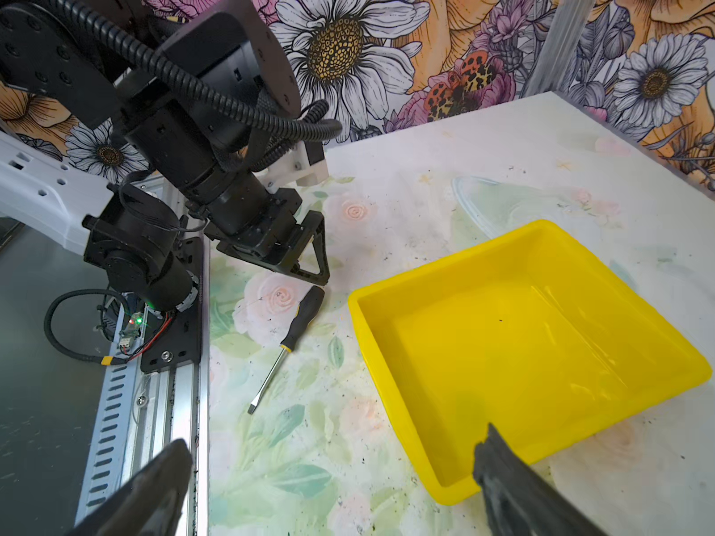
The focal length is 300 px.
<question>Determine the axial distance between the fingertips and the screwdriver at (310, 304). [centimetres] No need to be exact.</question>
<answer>approx. 26 cm</answer>
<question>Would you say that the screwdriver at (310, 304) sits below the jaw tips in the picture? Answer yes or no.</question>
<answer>no</answer>
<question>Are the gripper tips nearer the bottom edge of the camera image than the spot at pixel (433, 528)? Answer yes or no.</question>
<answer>no</answer>
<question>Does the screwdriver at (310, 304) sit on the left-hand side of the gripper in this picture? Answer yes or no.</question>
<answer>yes</answer>
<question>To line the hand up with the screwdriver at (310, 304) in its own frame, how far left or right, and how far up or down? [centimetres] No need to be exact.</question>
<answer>2 cm left / 10 cm down</answer>
